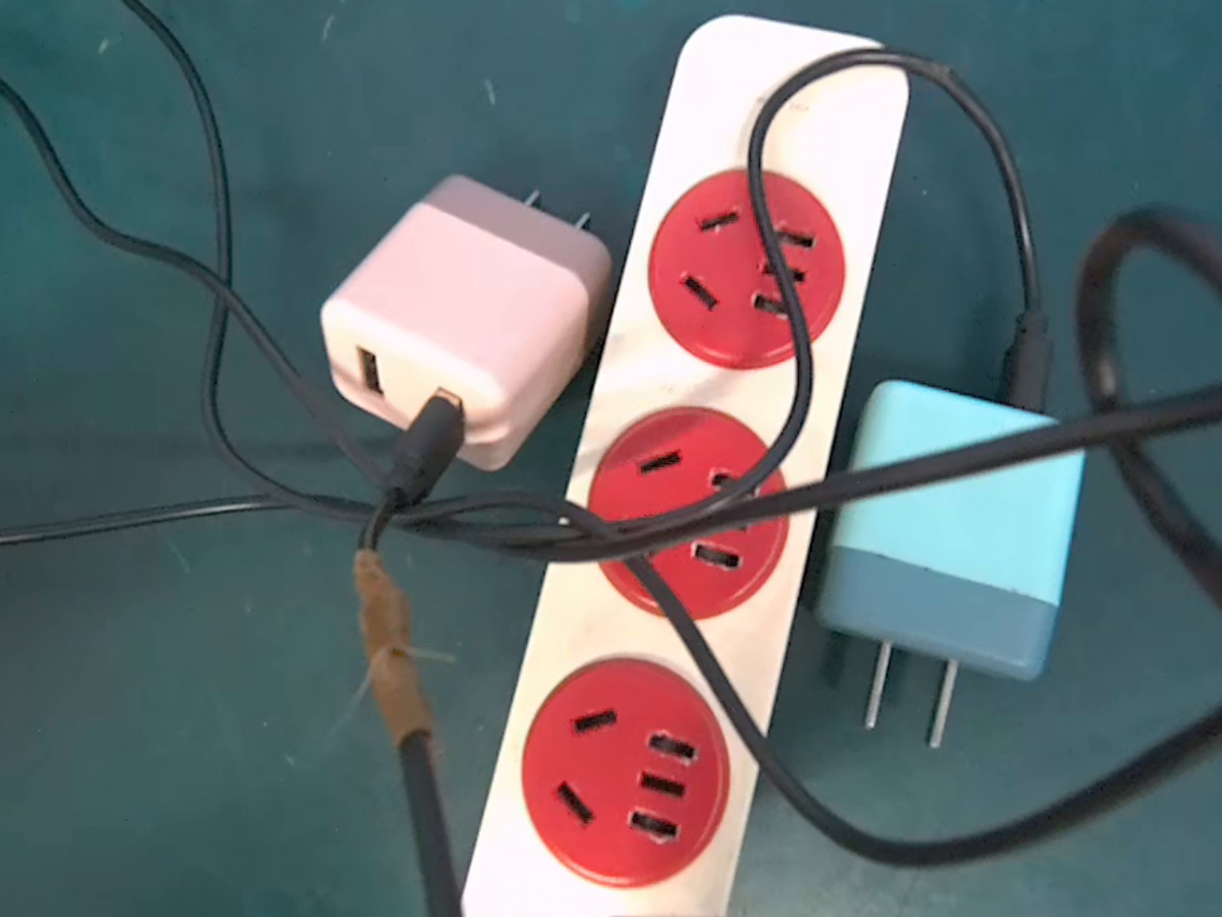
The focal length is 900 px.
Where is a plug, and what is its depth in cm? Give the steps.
Position in the image: (471, 300)
Endpoints: (400, 429), (524, 202)
Apparent span = √((524 - 400)² + (429 - 202)²) = 259 px
Real span ≈ 5.2 cm
Depth = focal length × real span / apparent span = 900 × 5.2 / 259 = 18.1 cm
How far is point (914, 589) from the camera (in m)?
0.17
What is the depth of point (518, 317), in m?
0.18
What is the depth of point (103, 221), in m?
0.23
